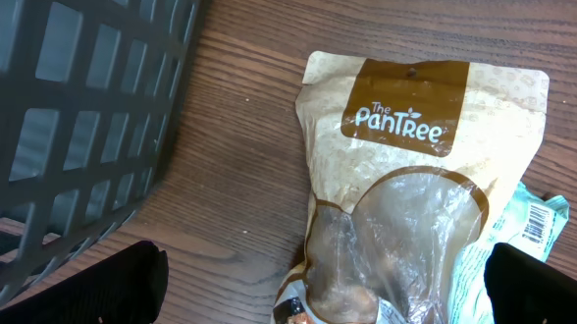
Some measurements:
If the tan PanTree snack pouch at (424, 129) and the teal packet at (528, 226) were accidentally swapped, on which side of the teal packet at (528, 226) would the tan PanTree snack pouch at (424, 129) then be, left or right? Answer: Right
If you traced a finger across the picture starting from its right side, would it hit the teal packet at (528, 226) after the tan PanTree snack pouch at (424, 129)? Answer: No
